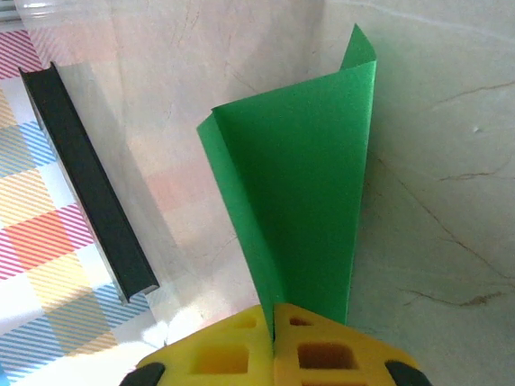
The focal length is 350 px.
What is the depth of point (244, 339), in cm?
7.2
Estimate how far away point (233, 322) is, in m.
0.079
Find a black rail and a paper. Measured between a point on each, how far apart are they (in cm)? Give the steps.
Black rail: pixel (87, 181), depth ~ 47.0 cm
Paper: pixel (299, 199), depth ~ 9.6 cm
Offset in the image plane ~ 25.0 cm
Depth offset = 47.0 - 9.6 = 37.4 cm
Straight-line distance = sqrt(offset in the image plane**2 + depth offset**2) = sqrt(25.0**2 + 37.4**2) = 45.0 cm
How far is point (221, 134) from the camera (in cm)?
9.0
